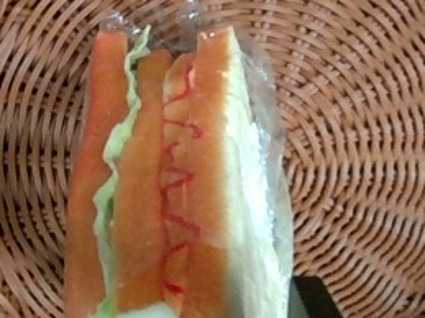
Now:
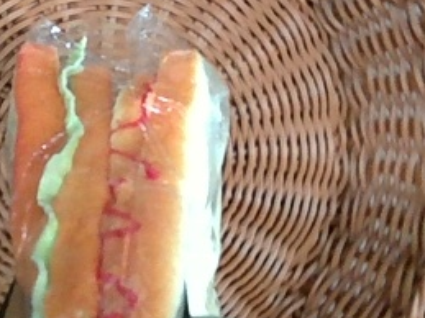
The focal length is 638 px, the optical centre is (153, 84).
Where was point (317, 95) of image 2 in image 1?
out of view
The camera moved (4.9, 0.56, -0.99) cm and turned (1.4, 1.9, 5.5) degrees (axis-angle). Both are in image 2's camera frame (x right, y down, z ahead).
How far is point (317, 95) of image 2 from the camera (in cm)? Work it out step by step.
Same point in image 1: out of view, so can't triangulate
Depth ≈ 27.7 cm
